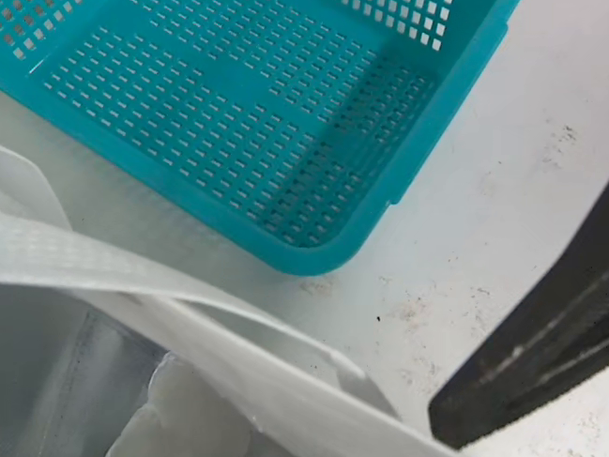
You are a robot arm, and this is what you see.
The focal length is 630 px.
Guess how far pixel (66, 41) is from the lens.
a: 83.4 cm
b: 52.0 cm
c: 32.5 cm
b
Depth to pixel (473, 259), please.
a: 20.5 cm
b: 42.5 cm
c: 9.8 cm
d: 88.4 cm
b
What's the range from the camera to pixel (323, 156)?
a: 208.5 cm
b: 46.5 cm
c: 98.4 cm
d: 21.9 cm
b
Distance of pixel (597, 83) from the lens?
a: 23.0 cm
b: 205.9 cm
c: 99.1 cm
d: 47.7 cm
d
What's the distance from my viewpoint to pixel (524, 19)?
a: 27.0 cm
b: 50.8 cm
b
How far into the scene is pixel (510, 193), counting from the camera?
a: 44.4 cm
b: 24.4 cm
a
